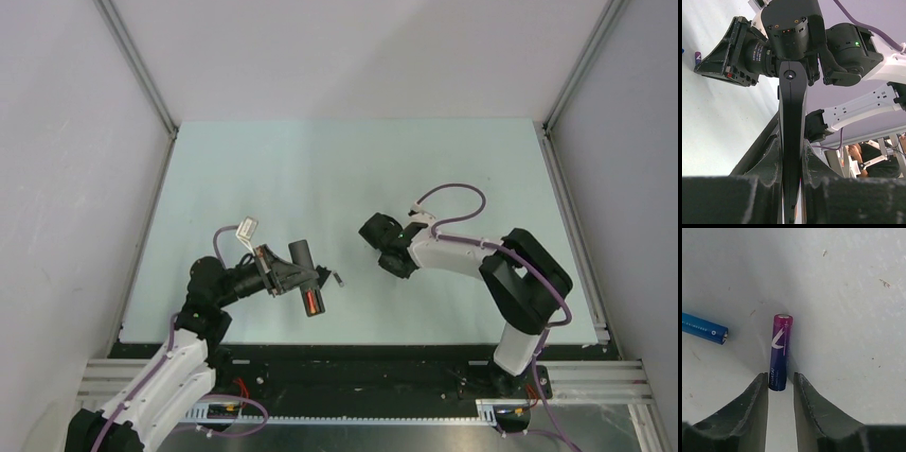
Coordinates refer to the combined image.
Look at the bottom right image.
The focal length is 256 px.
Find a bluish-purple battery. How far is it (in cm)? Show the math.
Position in the image: (779, 353)
Opposite edges: (776, 391), (783, 314)
Apparent size = √((783 - 776)² + (391 - 314)²) = 77 px
Real size ≈ 4.5 cm
Depth = focal length × real size / apparent size = 256 × 4.5 / 77 = 15.0 cm
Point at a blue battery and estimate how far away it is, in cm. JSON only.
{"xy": [689, 323], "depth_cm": 14.0}
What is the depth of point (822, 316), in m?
0.139
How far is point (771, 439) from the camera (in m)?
0.174
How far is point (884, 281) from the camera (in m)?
0.128
